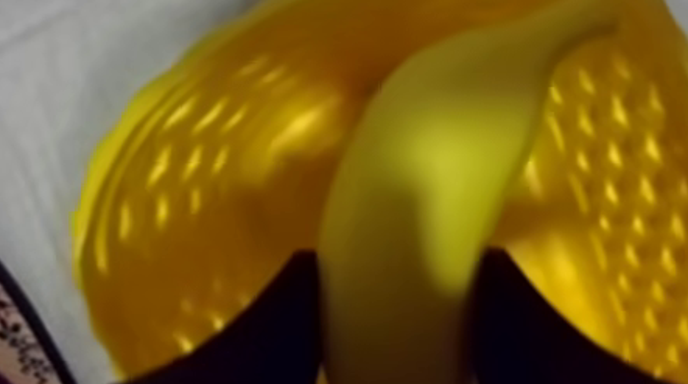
The segment joining the surface at (680, 64) and the yellow basket at (193, 167) has a length of 0.16m.
The surface at (628, 0) and the surface at (620, 316) differ in depth, and the closer of them is the surface at (628, 0).
In this photo, of the surface at (137, 168) and the surface at (109, 20), the one closer to the camera is the surface at (137, 168).
From the camera, the yellow basket at (193, 167) is more distant than the surface at (680, 64) by 0.07m.
Seen from the camera, the surface at (663, 33) lies at a depth of 0.15m.
